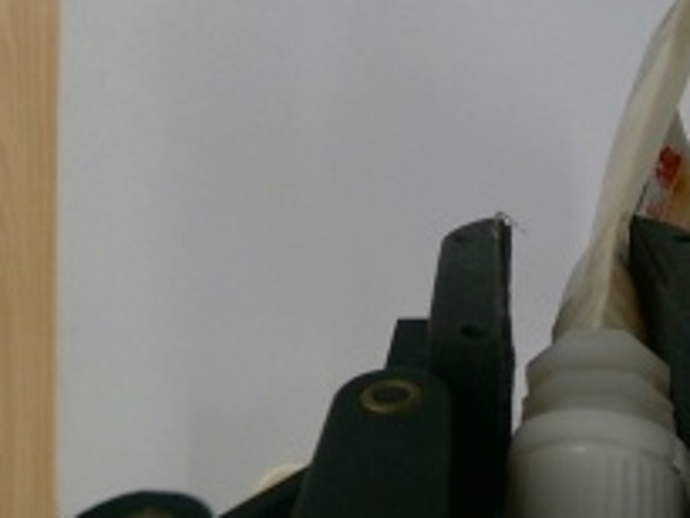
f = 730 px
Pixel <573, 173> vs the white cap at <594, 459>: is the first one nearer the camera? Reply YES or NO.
NO
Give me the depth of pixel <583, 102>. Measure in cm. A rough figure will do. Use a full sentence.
From the viewpoint of this photo, pixel <583, 102> is 29 centimetres away.
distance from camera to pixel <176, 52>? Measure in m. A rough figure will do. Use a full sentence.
Seen from the camera, pixel <176, 52> lies at a depth of 0.39 metres.
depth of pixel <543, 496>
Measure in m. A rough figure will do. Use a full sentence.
Pixel <543, 496> has a depth from the camera of 0.07 metres.
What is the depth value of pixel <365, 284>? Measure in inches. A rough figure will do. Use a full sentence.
Seen from the camera, pixel <365, 284> lies at a depth of 14 inches.
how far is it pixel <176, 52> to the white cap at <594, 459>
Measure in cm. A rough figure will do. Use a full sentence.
The estimated distance from the white cap at <594, 459> to pixel <176, 52> is 36 centimetres.
